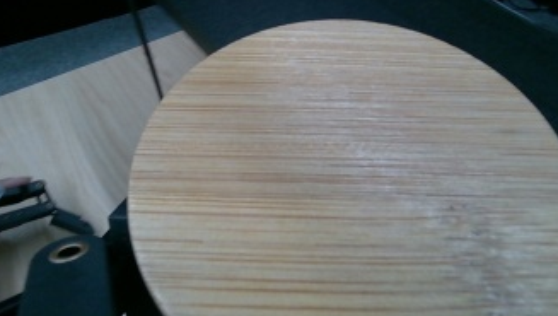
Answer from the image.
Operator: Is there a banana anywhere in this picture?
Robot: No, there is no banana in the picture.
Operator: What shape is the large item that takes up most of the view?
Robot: It is round, like a flat disc.
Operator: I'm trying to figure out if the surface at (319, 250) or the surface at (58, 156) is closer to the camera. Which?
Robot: The surface at (319, 250).
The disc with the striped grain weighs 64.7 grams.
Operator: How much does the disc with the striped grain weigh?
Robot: It weighs 64.7 grams.
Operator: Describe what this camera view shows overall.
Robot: A pale, wood-grained disc fills much of the view, with its right and lower parts cut off by the frame. Behind it are dark surfaces and a light wood-look surface on the left. Black mechanical parts and a thin dark cable are also visible on the left side.
